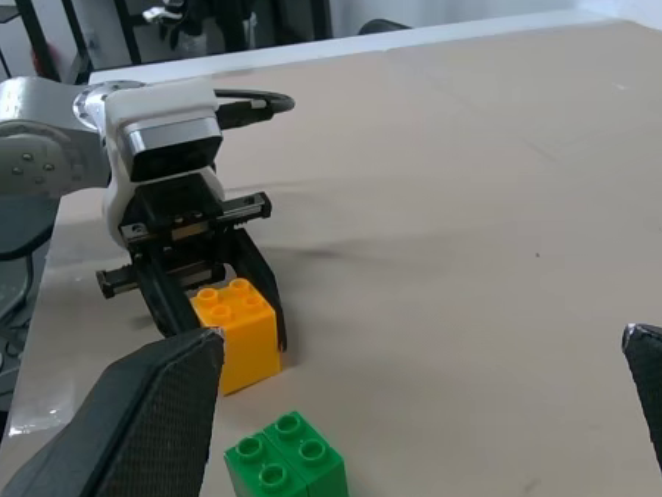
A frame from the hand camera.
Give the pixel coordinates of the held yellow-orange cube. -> (237, 333)
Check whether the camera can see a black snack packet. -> no
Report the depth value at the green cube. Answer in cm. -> 18.6 centimetres
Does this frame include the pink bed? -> no
